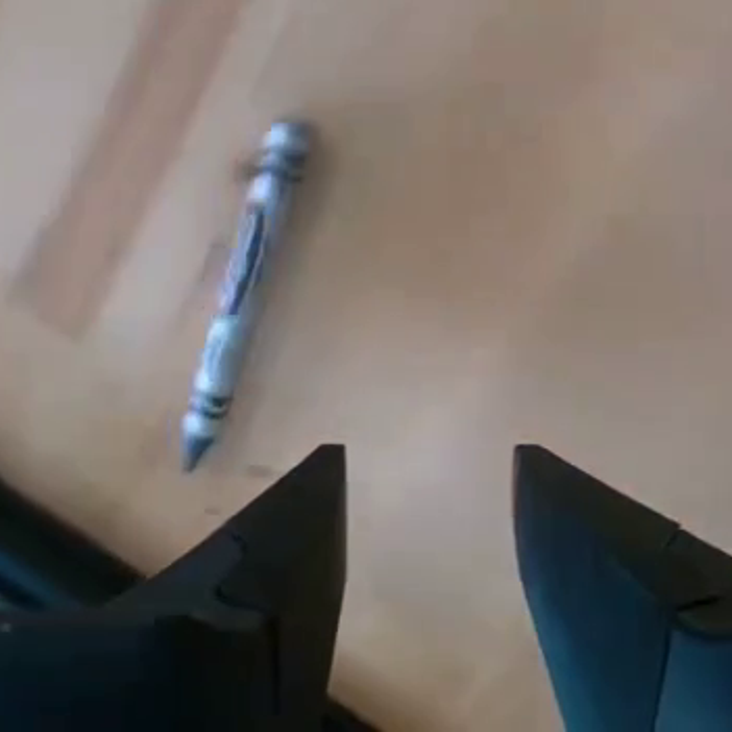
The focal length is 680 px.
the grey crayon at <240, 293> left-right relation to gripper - Left
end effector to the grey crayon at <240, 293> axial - 0.06 meters
